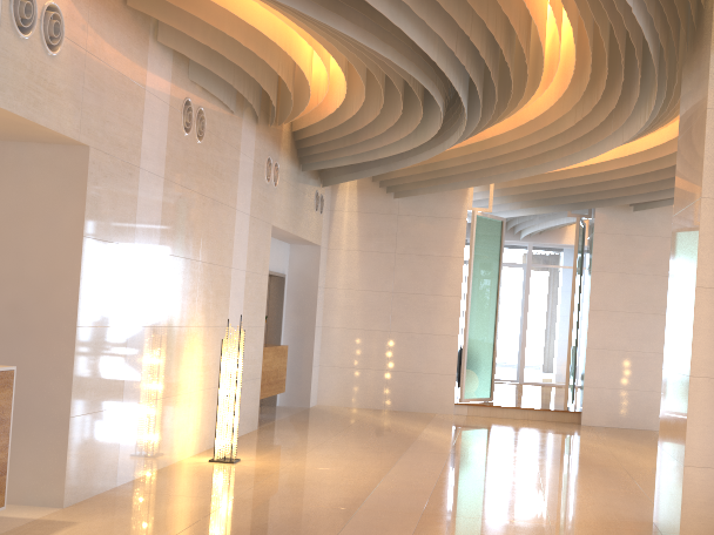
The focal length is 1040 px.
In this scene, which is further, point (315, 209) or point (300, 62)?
point (315, 209)

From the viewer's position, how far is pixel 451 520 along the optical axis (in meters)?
7.87

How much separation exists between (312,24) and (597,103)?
3825 mm

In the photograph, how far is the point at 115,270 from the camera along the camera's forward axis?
836 cm

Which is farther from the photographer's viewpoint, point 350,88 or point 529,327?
point 529,327

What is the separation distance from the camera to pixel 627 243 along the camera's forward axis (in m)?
16.5

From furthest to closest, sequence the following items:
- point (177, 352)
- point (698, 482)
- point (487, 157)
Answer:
point (487, 157) > point (177, 352) > point (698, 482)

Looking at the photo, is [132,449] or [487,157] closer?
[132,449]

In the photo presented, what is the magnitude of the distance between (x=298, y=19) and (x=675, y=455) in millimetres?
4484

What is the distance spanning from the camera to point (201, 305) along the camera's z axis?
10648mm

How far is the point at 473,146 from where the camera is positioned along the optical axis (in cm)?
1409

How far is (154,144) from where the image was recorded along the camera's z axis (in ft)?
29.7

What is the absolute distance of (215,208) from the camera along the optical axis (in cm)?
1094

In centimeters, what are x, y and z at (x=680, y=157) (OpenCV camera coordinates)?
(258, -88, 813)

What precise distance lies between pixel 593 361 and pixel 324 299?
455cm

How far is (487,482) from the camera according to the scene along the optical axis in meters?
9.86

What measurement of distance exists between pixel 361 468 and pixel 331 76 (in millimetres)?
4953

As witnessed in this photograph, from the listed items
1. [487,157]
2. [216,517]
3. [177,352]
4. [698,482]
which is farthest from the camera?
[487,157]

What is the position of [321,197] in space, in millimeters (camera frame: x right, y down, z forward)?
(-556, -1108, 16798)

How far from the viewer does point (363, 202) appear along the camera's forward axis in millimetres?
17435

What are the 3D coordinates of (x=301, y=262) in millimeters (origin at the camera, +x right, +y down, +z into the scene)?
(-881, -80, 16930)

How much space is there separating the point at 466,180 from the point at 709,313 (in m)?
8.20

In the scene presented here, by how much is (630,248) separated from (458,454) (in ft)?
20.2
